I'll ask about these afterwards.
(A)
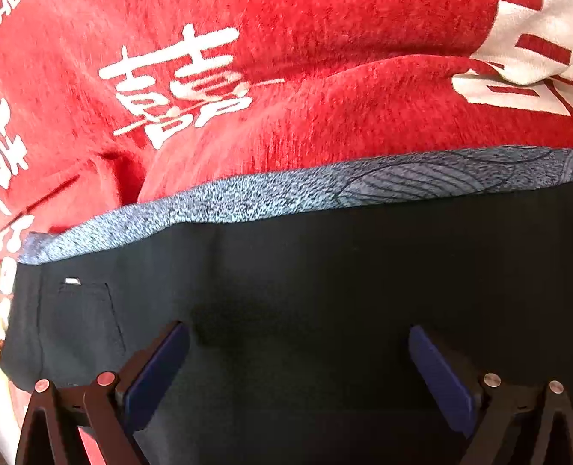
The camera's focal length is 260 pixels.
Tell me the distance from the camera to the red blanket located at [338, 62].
7.5 in.
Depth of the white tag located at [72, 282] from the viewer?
6.8 in.
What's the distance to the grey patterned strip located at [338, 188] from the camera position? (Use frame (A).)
5.0 in.
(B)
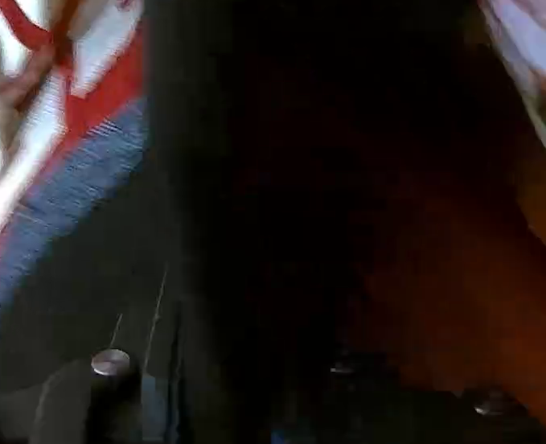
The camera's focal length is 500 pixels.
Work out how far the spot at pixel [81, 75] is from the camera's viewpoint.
10.5 in.
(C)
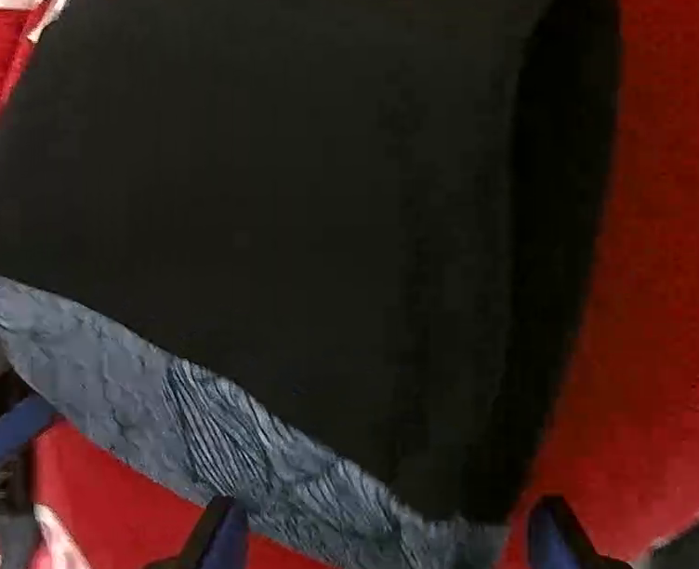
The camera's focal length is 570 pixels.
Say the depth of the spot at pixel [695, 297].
3.8 in.
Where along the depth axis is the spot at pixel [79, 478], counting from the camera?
10.1 in.
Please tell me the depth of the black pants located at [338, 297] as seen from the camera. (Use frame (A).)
4.7 in.
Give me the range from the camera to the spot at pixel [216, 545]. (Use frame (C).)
3.6 in.
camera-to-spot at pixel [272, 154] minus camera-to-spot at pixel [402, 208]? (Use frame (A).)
1.8 in.
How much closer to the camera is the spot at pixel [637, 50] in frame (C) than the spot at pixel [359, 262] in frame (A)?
1.1 in.
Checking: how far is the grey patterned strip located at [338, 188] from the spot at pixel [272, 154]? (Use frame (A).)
2.5 in.
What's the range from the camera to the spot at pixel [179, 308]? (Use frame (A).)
5.3 in.
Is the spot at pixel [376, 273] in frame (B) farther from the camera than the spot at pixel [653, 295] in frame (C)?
Yep.
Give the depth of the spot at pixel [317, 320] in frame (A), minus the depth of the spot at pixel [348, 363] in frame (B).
1.2 in.
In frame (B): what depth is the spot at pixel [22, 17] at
8.7 in.
